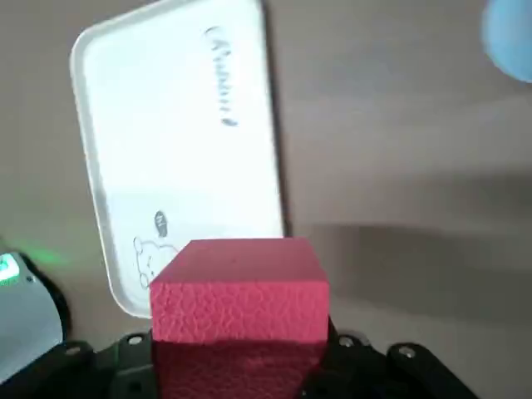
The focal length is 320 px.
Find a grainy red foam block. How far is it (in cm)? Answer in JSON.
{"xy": [241, 305], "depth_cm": 10.8}
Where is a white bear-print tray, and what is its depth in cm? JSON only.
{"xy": [170, 75], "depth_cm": 29.9}
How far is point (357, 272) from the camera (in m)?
0.26
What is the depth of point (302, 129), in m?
0.26
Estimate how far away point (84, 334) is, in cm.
42.0
